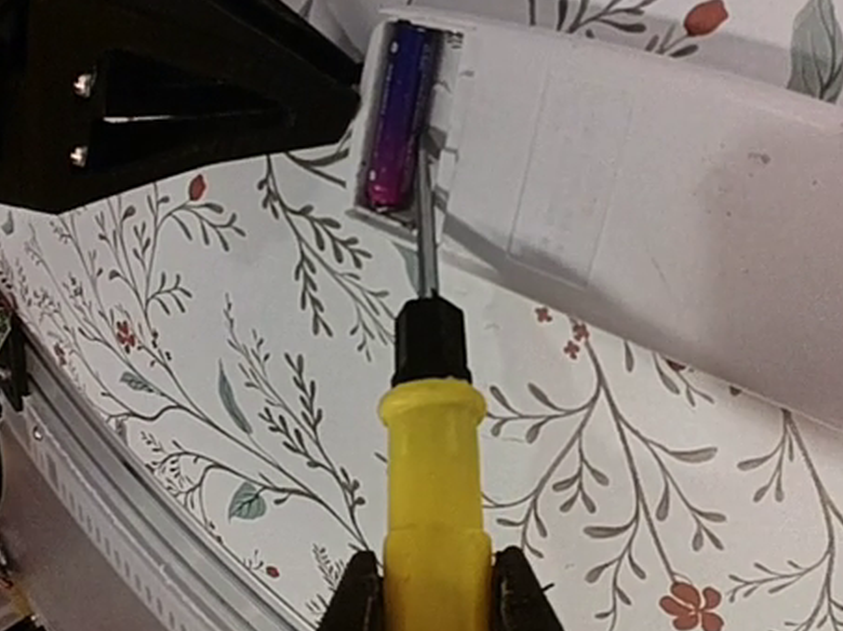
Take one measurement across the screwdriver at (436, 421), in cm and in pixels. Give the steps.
Real size ≈ 1.6 cm
Endpoints: (385, 424), (480, 420)
Apparent size = √((480 − 385)² + (424 − 420)²) = 95 px
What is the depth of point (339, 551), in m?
0.204
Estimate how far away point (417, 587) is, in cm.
8.1
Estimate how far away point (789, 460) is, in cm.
11.7
